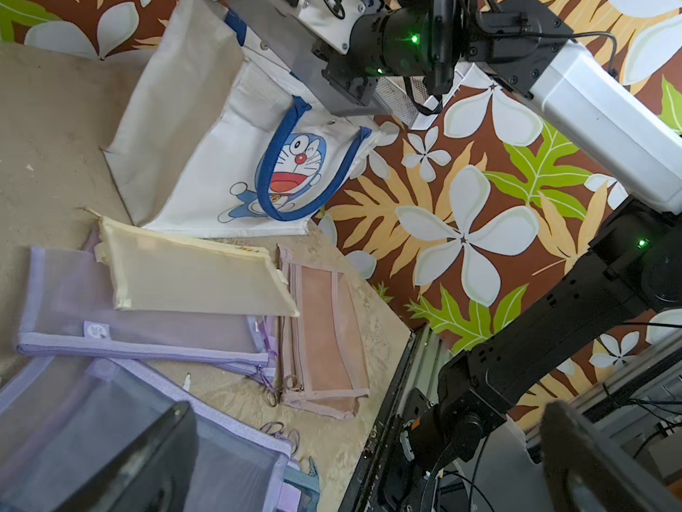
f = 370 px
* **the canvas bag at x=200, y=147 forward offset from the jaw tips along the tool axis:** 331 millimetres
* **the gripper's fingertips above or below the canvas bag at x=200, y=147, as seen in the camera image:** Below
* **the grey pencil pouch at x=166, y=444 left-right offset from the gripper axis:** Left by 45 millimetres
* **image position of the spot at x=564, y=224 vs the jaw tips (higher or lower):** Higher
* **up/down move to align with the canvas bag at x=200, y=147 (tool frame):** Down by 33 millimetres
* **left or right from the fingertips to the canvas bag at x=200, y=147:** Left
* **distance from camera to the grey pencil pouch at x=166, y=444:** 80 millimetres
